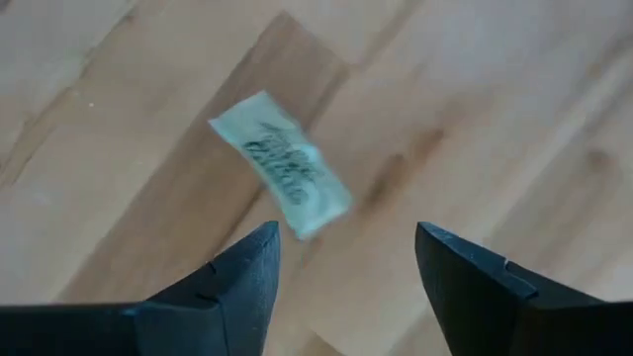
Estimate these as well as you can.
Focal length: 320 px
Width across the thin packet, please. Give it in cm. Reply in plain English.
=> Probably around 2.6 cm.
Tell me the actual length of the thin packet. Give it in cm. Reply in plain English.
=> About 6.3 cm, I think.
